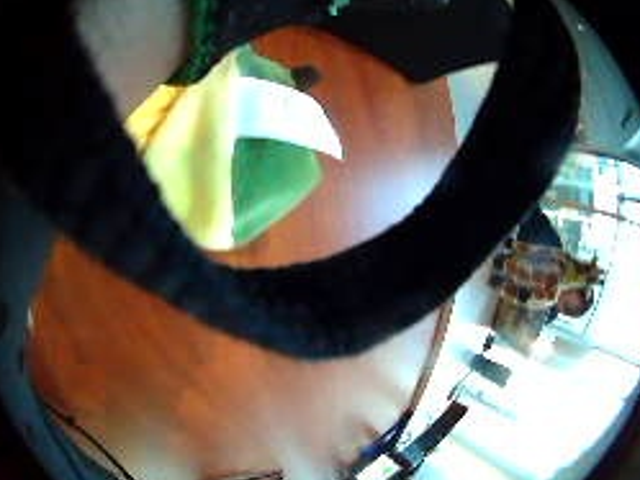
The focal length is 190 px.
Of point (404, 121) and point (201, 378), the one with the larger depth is point (404, 121).
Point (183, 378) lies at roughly 10.1cm from the camera.
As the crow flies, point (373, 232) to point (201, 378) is 18.6cm.
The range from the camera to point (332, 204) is 14.2cm.
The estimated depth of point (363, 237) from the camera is 16.3cm.
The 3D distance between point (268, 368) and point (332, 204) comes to 14.1cm.
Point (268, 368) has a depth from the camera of 13.6cm.
